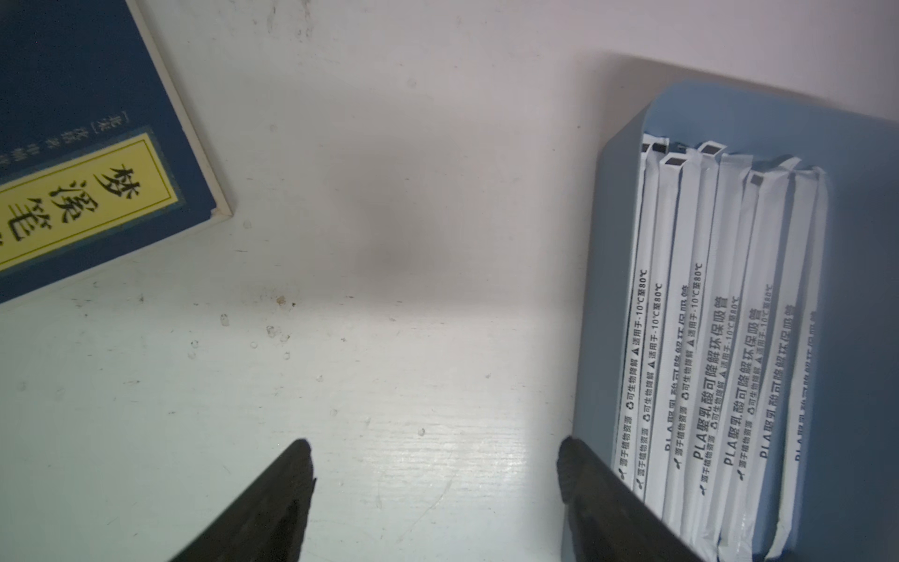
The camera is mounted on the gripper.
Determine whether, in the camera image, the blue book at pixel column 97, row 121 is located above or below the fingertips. above
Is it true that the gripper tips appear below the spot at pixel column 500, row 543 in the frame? no
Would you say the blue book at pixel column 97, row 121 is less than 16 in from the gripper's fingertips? yes
